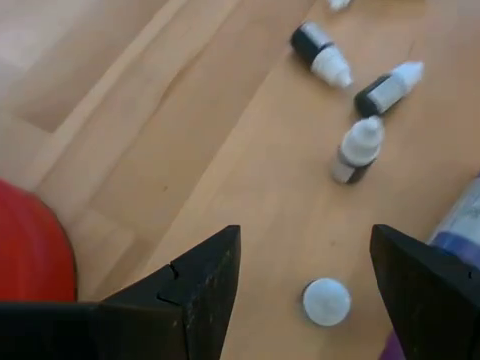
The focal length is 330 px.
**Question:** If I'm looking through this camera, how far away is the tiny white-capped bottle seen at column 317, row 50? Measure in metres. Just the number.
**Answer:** 0.191

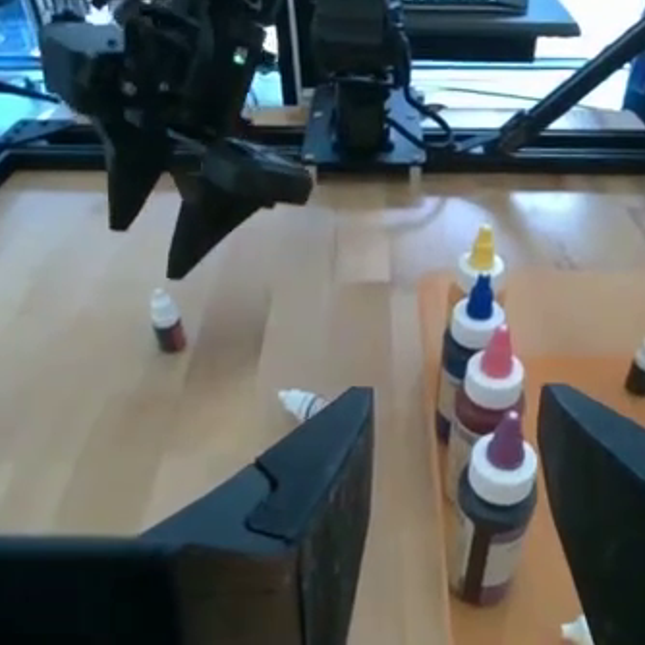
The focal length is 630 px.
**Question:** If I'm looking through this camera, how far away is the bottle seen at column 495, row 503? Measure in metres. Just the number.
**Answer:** 0.257

